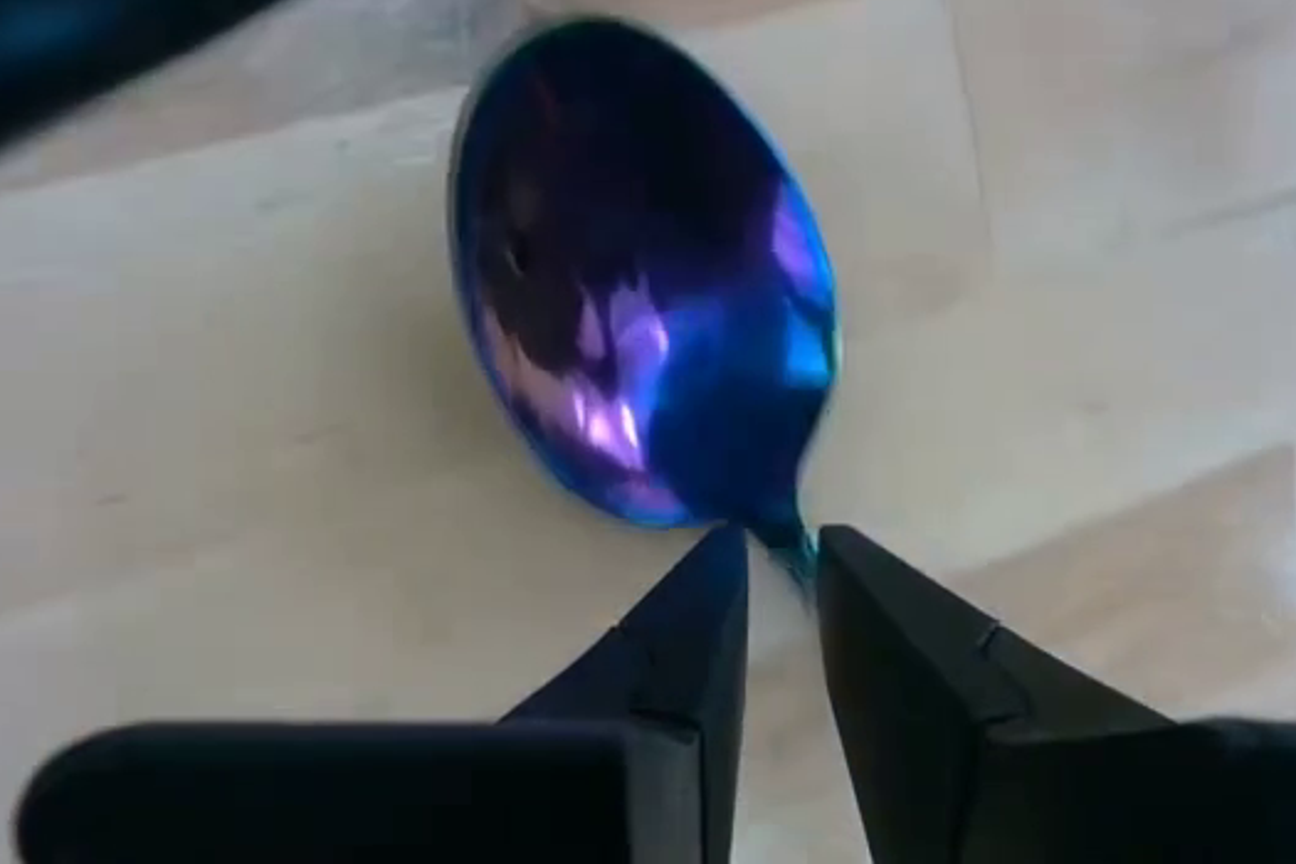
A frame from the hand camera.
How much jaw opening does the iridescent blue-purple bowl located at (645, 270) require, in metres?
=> approx. 0.046 m
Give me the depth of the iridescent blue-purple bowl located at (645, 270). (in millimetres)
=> approx. 95 mm
